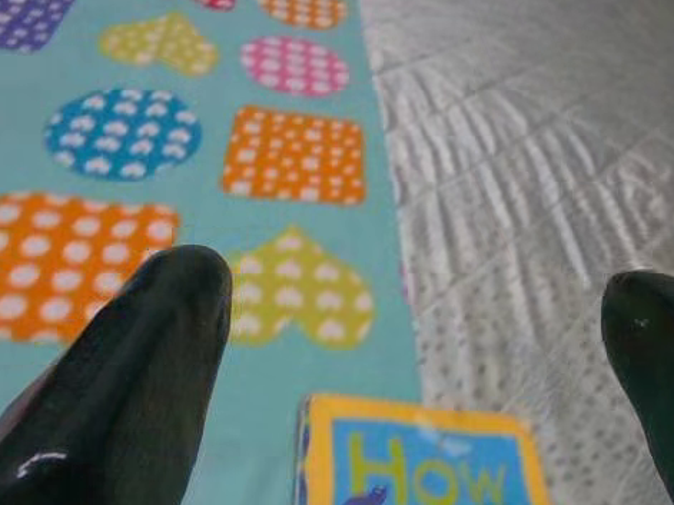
Input: Compare the depth of the spot at pixel (375, 259) and the spot at pixel (647, 352); which is closer to the camera?
Output: the spot at pixel (647, 352)
Input: Quick check: how far is the spot at pixel (16, 366) from the spot at pixel (203, 338)?
Output: about 0.356m
Input: depth of the spot at pixel (223, 268)
Output: about 0.098m
Input: From this vantage point, how far off is the spot at pixel (66, 275)?
Output: about 0.443m
